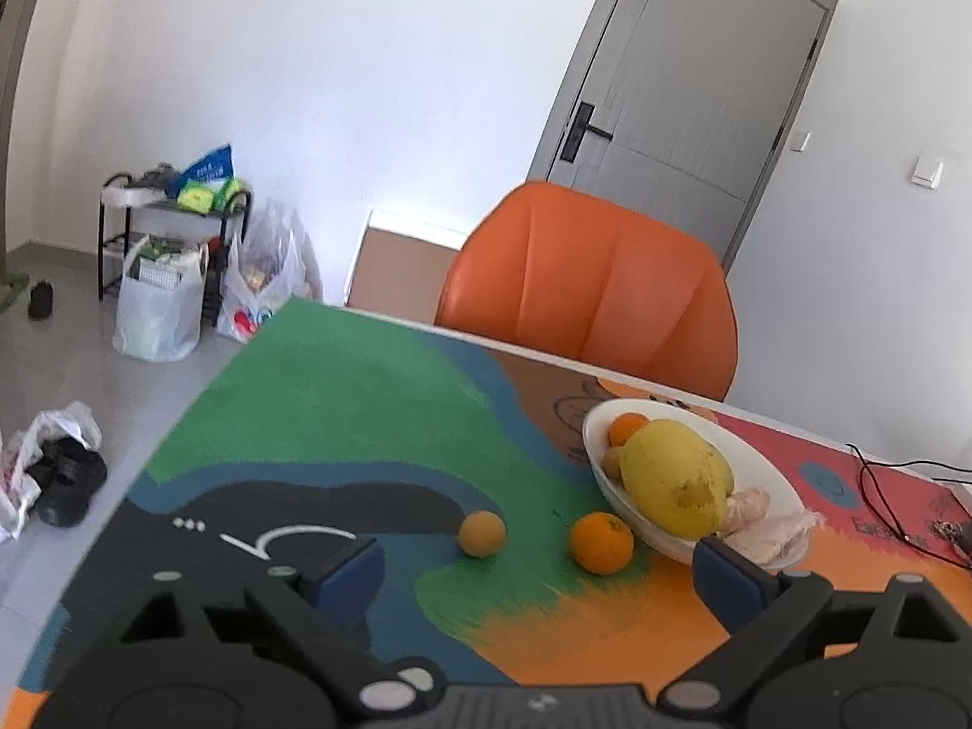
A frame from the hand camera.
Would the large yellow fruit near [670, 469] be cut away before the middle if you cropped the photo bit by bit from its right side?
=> yes
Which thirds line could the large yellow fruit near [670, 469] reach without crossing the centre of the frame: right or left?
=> right
